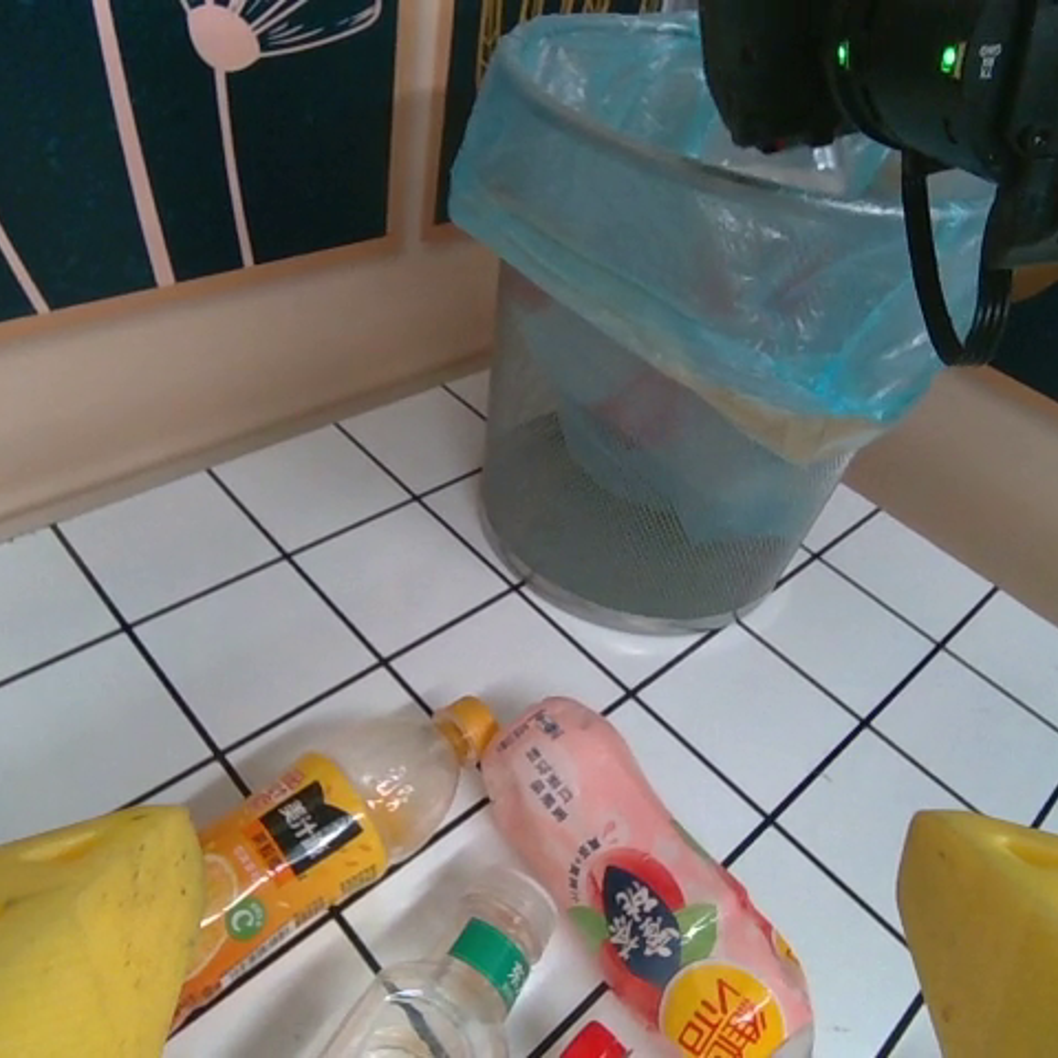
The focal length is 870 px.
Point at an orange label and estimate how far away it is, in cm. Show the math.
Position in the image: (289, 849)
Endpoints: (209, 829), (287, 936)
Size in pixels = √((287 − 209)² + (936 − 829)²) = 132 px
True size ≈ 5.2 cm
Distance = focal length × true size ÷ size in pixels = 870 × 5.2 ÷ 132 = 34.3 cm
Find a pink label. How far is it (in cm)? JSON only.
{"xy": [657, 915], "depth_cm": 34.5}
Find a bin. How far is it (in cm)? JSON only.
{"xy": [642, 530], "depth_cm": 46.2}
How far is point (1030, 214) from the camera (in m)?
0.190
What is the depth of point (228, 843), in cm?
33.8
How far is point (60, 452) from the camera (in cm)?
54.4
